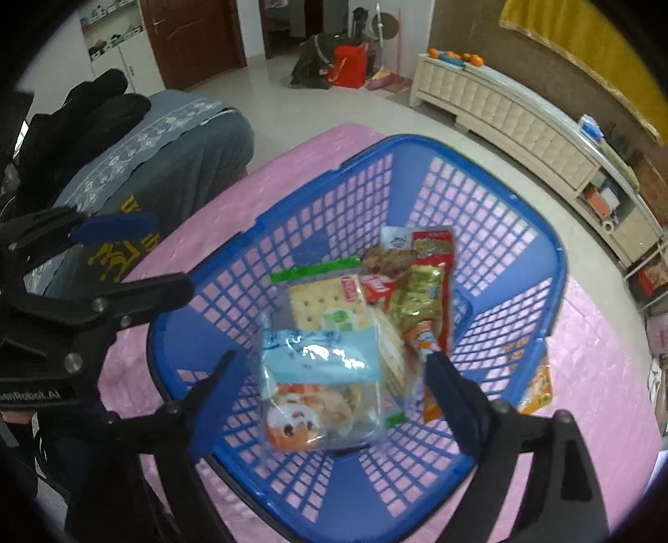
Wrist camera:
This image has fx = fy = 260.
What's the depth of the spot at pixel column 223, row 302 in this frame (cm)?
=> 14.9 cm
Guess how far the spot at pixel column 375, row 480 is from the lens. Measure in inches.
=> 4.9 in
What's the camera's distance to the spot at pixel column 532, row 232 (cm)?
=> 15.3 cm
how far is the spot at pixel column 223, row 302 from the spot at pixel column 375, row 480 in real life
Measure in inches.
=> 5.9 in
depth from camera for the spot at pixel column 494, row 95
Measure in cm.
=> 80.8 cm
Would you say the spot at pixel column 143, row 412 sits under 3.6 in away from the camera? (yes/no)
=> No
